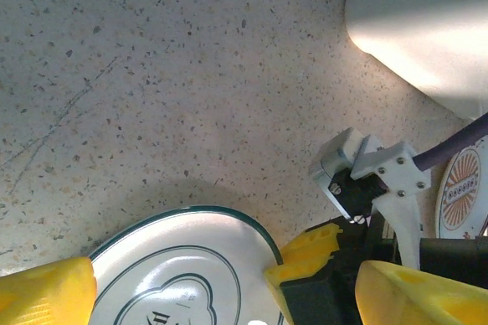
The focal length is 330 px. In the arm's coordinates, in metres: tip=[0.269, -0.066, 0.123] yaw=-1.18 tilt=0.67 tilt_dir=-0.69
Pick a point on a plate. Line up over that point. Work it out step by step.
Plate: at (183, 292)
Spot straight below the gripper: (113, 189)
Offset right in the picture ≈ 0.040 m
Offset up in the picture ≈ -0.076 m
Picture right, in the arm's axes = (cos(yaw), sin(yaw)) = (cos(-1.18), sin(-1.18)) = (0.381, -0.925)
Picture up, in the arm's axes = (-sin(yaw), cos(yaw)) = (0.925, 0.381)
Move = offset right × picture right + offset up × picture up = 0.040 × (0.381, -0.925) + (-0.076) × (0.925, 0.381) = (-0.055, -0.066) m
New position = tip + move = (0.269, -0.066) + (-0.055, -0.066) = (0.214, -0.132) m
Distance to move = √((-0.055)² + (-0.066)²) = 0.086 m
Lined up already (within 0.02 m)? 0.086 ≥ 0.02, so no
